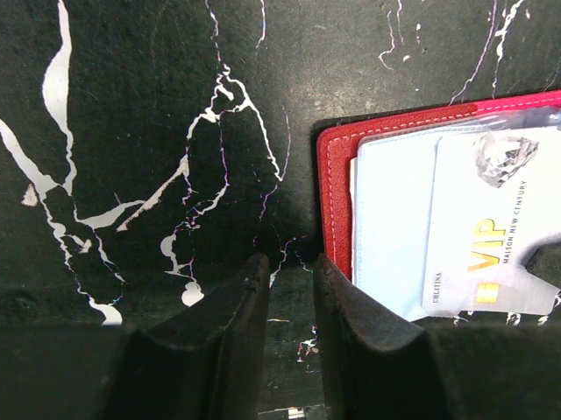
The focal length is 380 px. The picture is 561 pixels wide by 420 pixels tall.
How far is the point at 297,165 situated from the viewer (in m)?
0.130

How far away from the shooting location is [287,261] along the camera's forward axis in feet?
0.498

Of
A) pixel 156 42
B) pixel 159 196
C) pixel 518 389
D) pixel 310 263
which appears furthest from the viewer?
pixel 310 263

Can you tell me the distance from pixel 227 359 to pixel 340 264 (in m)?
0.089

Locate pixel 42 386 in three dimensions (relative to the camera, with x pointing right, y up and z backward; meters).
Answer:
(-0.019, -0.014, -0.031)

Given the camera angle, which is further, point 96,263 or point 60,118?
point 96,263

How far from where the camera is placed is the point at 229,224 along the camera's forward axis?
13.8 cm

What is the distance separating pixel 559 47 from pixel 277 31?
0.097 metres

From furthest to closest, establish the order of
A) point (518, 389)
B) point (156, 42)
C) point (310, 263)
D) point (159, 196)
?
point (310, 263) > point (159, 196) > point (156, 42) > point (518, 389)

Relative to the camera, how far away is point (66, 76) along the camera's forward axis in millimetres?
104

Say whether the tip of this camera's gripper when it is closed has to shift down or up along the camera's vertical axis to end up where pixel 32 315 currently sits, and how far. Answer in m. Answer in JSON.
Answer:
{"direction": "down", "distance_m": 0.021}

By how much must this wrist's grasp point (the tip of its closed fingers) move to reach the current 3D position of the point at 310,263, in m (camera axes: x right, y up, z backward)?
(0.009, -0.003, -0.006)

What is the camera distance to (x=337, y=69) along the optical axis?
11.5cm

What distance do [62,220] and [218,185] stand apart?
52mm

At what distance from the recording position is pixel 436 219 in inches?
5.59

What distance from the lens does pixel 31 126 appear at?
0.109m

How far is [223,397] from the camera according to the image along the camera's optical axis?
2.53 inches

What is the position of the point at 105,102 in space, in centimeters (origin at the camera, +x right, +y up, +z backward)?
(-5.0, 3.1, -10.9)

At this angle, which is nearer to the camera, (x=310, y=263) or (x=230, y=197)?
(x=230, y=197)

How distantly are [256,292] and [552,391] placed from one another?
87 mm

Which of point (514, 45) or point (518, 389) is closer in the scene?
point (518, 389)

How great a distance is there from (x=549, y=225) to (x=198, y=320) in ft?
0.443

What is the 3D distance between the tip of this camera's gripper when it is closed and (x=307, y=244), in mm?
9

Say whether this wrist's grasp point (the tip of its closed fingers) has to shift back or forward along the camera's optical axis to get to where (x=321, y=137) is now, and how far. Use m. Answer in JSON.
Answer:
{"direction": "back", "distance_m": 0.024}

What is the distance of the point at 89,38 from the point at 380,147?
0.090m

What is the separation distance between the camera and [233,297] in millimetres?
97

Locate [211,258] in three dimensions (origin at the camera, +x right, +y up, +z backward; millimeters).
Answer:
(-26, -18, -145)
